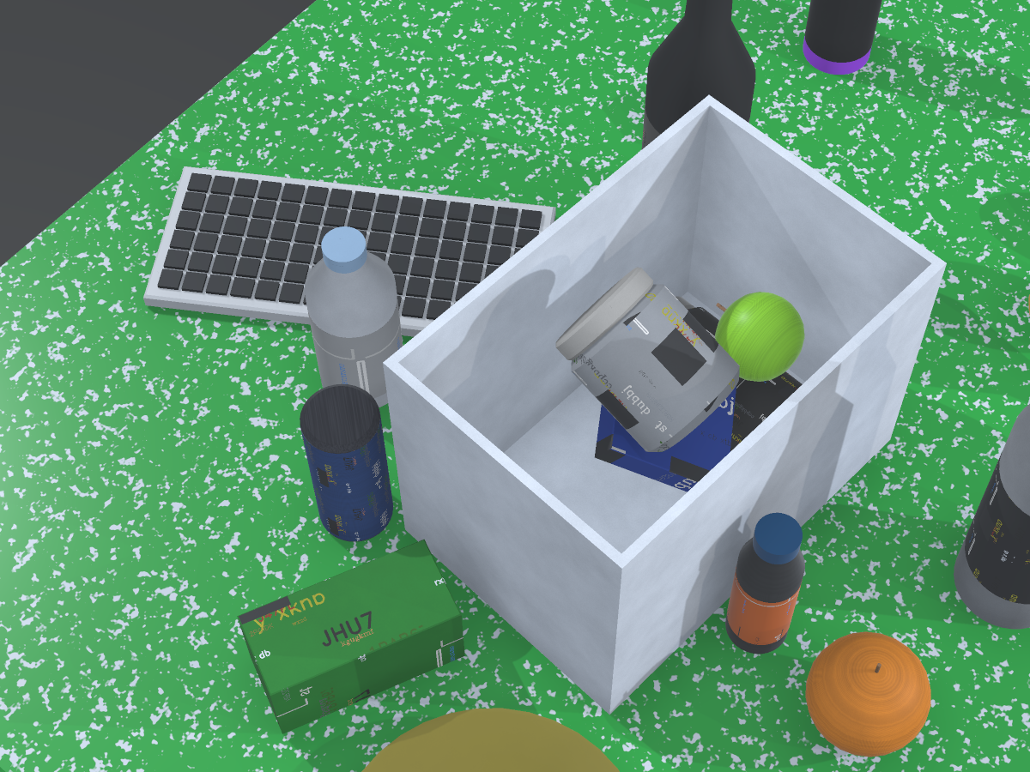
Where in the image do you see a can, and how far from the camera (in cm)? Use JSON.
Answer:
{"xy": [348, 461], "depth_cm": 120.1}

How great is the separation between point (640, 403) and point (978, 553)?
263 millimetres

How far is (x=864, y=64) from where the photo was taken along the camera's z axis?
1.534 meters

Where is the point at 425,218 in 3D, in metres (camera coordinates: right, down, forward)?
(-0.070, -0.131, 1.433)

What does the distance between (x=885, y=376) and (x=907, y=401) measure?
0.149m

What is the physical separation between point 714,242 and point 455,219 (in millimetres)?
218

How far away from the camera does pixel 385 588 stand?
47.52 inches

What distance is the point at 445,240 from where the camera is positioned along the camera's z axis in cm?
142.1

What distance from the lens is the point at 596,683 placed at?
3.966ft

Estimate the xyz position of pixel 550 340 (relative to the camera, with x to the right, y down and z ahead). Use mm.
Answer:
(25, -32, 1272)

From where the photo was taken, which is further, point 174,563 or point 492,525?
point 174,563

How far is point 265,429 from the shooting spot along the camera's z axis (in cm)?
135.2

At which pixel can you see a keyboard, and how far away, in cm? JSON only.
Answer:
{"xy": [283, 226], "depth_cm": 143.0}

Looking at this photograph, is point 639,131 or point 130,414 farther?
point 639,131

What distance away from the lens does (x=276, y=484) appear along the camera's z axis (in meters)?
1.327

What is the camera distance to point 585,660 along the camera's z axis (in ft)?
3.922

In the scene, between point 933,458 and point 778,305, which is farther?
point 933,458

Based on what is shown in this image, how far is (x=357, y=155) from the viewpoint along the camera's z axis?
148.9cm

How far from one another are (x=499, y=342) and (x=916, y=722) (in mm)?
364
